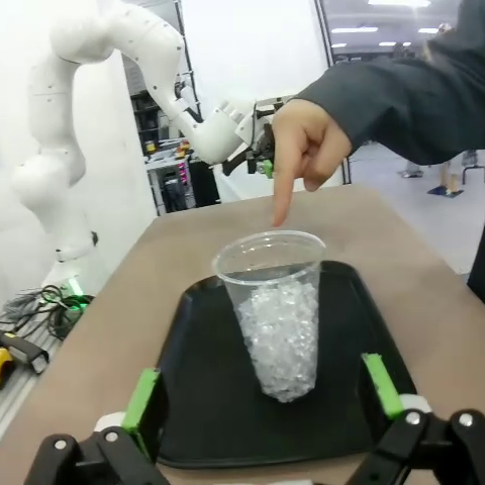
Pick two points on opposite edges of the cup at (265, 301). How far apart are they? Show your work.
True span: about 14.7 cm
Edge pixels: (261, 387), (270, 231)
Apparent span = sqrt((270 - 261)^2 + (387 - 231)^2) = 156 px
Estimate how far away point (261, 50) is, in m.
2.089
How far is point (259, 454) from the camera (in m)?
0.277
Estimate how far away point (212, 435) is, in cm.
30.4
